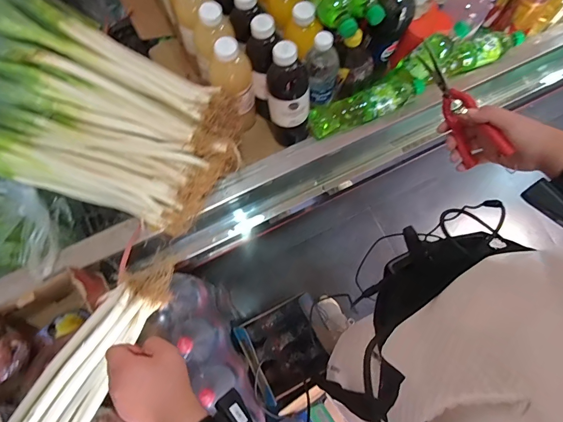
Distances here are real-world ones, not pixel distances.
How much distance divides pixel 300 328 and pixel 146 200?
690mm

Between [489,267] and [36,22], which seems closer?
[489,267]

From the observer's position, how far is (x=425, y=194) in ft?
5.124

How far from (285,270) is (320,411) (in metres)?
0.629

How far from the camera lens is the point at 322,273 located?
144.8 centimetres

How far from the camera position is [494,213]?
137.8cm

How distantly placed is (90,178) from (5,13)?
355 mm

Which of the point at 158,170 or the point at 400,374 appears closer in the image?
the point at 400,374

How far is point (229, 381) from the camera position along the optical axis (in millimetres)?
807

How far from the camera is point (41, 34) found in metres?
0.694

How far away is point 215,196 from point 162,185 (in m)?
0.116

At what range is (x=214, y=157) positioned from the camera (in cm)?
67.8

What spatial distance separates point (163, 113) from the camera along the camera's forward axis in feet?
2.302

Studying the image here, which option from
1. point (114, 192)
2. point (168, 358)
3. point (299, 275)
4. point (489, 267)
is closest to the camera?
point (489, 267)

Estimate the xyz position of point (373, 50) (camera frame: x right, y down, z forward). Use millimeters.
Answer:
(196, -342, 783)

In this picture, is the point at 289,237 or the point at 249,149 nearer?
the point at 249,149

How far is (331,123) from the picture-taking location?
0.778m

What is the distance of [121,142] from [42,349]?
412 millimetres

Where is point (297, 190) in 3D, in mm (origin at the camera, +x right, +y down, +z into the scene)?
(42, -55, 982)

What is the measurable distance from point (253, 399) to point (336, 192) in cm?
55.8

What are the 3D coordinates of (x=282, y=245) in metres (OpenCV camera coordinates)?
(0.006, 0.150, 1.584)

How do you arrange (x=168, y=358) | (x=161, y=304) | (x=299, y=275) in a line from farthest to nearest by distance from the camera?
1. (x=299, y=275)
2. (x=161, y=304)
3. (x=168, y=358)

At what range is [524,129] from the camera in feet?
1.549
